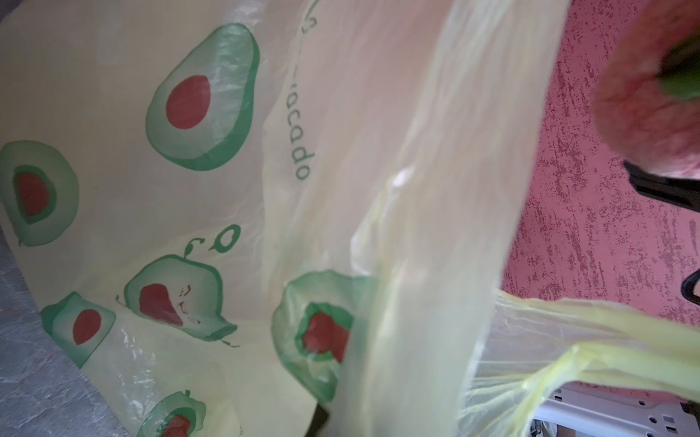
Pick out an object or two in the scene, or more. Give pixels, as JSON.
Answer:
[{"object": "peach", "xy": [644, 94]}]

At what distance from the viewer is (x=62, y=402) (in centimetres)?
16.2

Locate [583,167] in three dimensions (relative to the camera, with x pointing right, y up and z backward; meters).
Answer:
(0.530, 0.104, -0.549)

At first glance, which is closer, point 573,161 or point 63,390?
point 63,390

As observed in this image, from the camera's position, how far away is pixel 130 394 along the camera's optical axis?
0.180 m

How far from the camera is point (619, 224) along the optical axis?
528 millimetres

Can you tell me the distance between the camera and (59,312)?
0.171 metres

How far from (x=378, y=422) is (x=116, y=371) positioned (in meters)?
0.220

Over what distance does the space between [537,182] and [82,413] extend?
2.653ft

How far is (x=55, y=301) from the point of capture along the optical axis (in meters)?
0.170

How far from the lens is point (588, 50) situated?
20.42 inches

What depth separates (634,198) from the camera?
509 mm

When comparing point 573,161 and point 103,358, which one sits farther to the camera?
point 573,161

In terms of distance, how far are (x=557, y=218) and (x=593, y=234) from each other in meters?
0.071

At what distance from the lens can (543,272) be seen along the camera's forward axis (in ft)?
2.051

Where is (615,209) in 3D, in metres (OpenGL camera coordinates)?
(0.578, 0.014, -0.528)

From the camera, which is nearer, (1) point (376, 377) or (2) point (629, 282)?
(1) point (376, 377)

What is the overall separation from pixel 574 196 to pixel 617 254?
5.56 inches
